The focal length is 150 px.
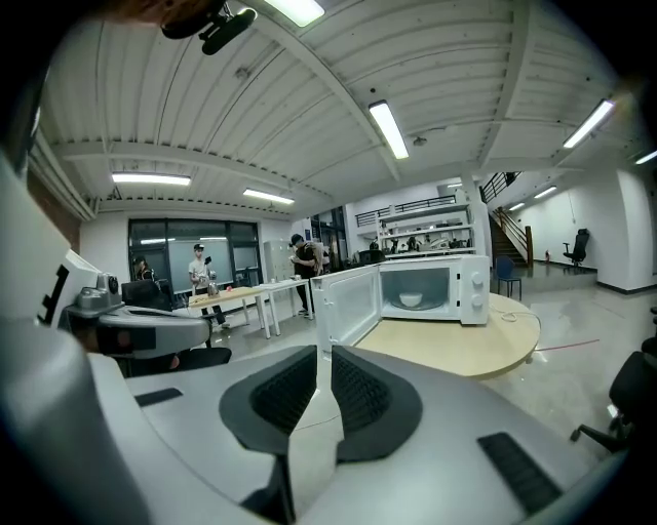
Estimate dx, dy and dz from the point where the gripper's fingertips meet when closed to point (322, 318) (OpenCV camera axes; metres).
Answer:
(0.003, 0.071, 0.302)

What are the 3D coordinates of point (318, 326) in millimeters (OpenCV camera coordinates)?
(-16, 151, 418)

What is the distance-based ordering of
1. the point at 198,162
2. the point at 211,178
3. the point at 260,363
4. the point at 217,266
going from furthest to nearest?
the point at 217,266, the point at 211,178, the point at 198,162, the point at 260,363

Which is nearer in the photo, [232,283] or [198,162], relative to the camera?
[198,162]

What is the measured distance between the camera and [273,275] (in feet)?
15.121

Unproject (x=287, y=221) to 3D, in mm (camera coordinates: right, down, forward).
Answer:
(-1357, -1854, 5581)

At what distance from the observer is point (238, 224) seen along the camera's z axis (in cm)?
441.1

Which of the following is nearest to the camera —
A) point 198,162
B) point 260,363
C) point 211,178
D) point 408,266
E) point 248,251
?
point 260,363

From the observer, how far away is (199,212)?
3.223 meters

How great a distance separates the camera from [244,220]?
454.3 centimetres

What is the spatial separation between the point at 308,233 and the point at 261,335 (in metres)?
4.440

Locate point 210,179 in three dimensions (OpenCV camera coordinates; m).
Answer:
(-2.228, -1.811, 2.416)

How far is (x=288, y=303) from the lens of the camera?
4.085m

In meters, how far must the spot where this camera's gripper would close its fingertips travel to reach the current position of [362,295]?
0.499

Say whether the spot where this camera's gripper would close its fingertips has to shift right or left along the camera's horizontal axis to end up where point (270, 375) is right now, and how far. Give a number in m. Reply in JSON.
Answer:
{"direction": "left", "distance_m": 0.019}

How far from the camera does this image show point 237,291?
220.3 centimetres

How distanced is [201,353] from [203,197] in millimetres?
3640

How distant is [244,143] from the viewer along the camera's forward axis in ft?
5.742

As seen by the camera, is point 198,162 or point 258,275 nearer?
point 198,162

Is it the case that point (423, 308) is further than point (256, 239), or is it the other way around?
point (256, 239)

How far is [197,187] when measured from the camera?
2.495m

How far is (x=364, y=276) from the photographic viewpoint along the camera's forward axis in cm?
59.0

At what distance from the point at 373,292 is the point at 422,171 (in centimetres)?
388.6

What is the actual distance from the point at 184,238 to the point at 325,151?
389.8 centimetres

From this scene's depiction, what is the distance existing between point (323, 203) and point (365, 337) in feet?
15.580

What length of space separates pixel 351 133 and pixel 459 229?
257.6 centimetres

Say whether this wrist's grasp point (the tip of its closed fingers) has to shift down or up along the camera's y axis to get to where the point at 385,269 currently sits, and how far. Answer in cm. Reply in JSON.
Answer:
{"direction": "up", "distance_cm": 6.4}
